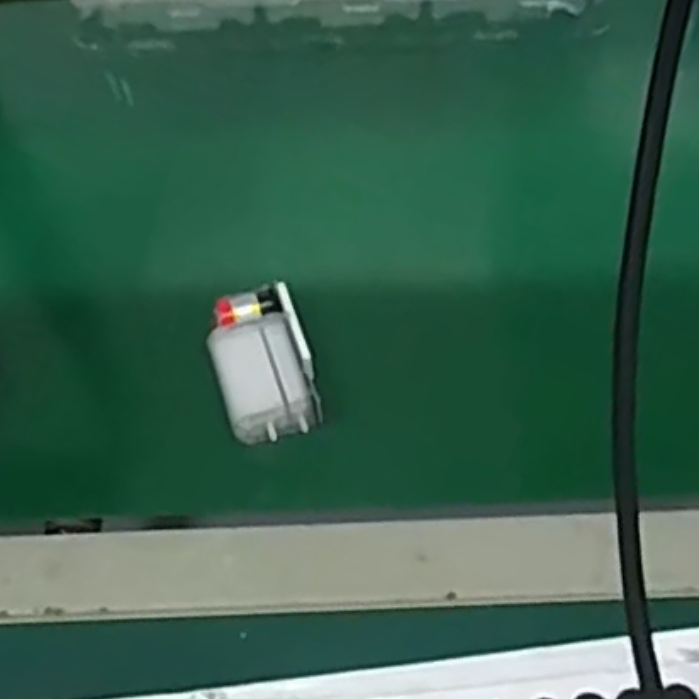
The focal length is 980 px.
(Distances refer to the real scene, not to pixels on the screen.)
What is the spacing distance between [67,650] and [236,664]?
7.3cm

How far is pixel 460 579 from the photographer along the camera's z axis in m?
0.403

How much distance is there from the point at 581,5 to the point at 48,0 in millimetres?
337

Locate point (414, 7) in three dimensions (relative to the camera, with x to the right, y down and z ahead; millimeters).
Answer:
(42, -209, 643)

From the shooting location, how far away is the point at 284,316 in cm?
47.4

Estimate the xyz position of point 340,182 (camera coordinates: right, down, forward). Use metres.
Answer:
(-0.005, -0.096, 0.598)

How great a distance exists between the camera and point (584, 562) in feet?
1.319

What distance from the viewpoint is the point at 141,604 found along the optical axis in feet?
1.331

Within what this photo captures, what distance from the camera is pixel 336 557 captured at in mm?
413

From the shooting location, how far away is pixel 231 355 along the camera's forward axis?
0.463m

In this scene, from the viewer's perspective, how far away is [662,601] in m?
0.387

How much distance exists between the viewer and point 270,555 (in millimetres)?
416

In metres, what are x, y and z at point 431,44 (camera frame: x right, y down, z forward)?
(0.053, -0.186, 0.642)

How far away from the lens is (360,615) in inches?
15.64

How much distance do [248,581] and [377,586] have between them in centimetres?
5.6
